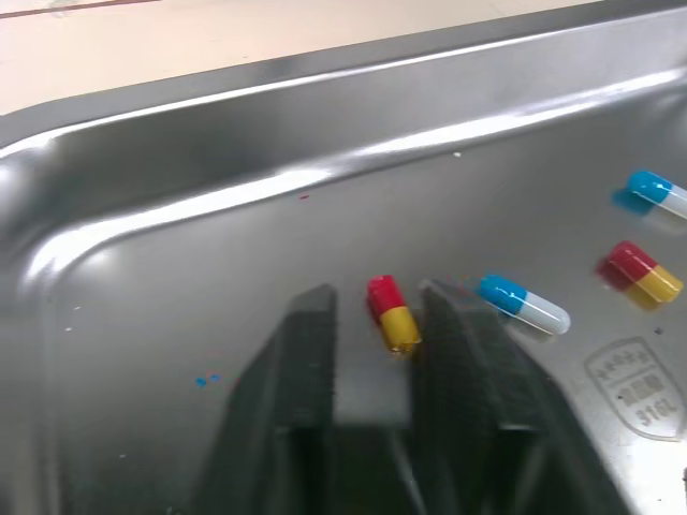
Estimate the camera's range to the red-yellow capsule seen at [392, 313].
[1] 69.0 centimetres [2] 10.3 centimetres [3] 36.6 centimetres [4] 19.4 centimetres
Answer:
[2]
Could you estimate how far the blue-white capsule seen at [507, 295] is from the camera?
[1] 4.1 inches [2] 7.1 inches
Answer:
[1]
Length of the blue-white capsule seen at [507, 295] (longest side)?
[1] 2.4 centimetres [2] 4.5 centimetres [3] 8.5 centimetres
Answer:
[1]
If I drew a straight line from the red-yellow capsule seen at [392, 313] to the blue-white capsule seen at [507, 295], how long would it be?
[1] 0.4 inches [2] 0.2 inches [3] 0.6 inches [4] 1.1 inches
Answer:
[4]
